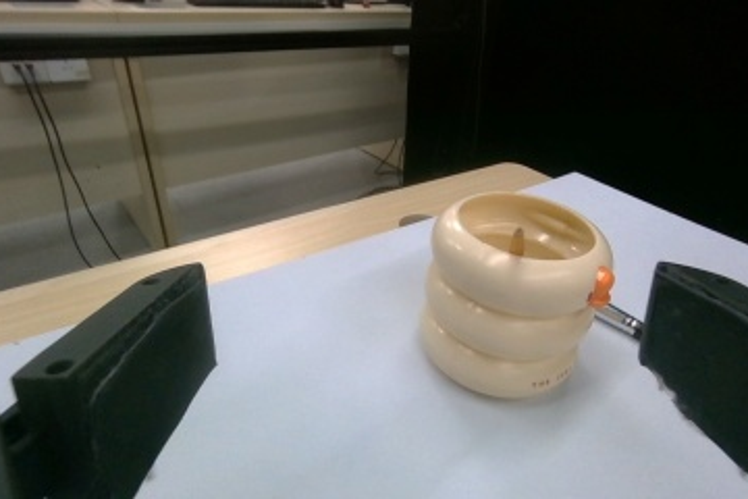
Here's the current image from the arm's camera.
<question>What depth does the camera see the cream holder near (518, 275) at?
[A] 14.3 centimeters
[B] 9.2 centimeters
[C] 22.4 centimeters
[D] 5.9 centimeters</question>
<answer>[C] 22.4 centimeters</answer>
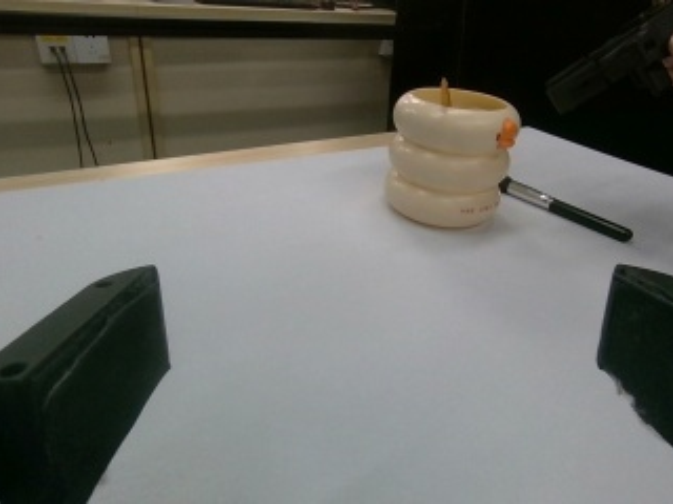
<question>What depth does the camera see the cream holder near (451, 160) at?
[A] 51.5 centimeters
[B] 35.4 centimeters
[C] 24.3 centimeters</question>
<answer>[B] 35.4 centimeters</answer>
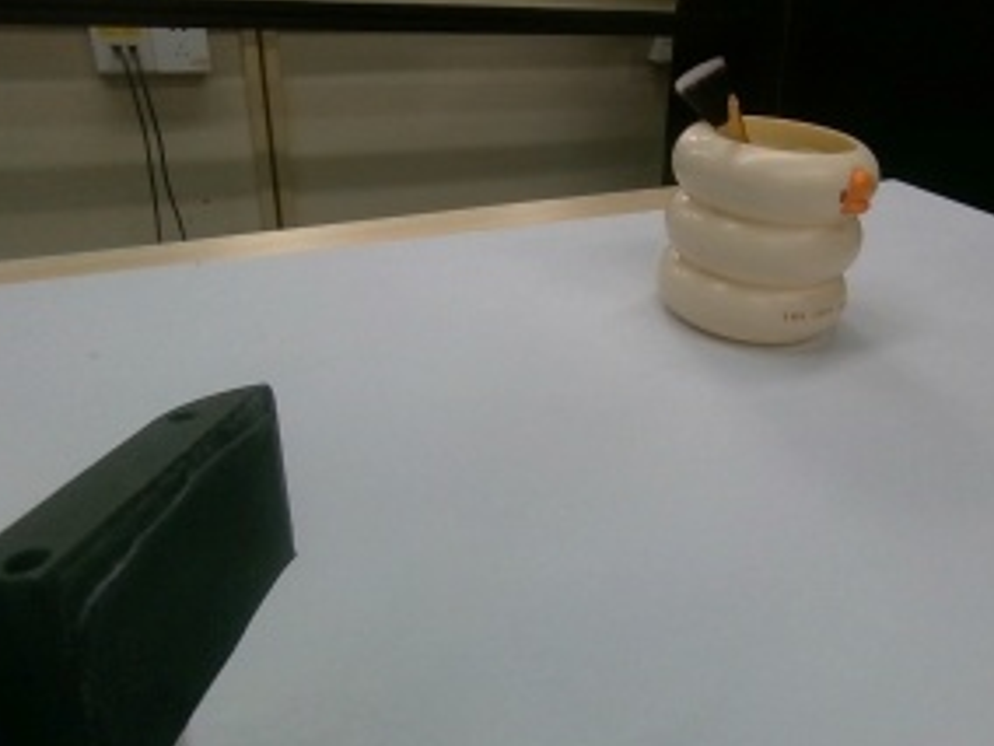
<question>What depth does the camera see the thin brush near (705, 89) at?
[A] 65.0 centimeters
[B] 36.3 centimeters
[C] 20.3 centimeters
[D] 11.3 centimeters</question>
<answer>[B] 36.3 centimeters</answer>
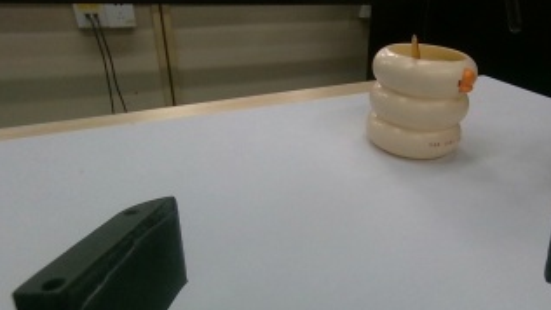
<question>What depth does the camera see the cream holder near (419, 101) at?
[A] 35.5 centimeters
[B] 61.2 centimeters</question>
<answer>[A] 35.5 centimeters</answer>
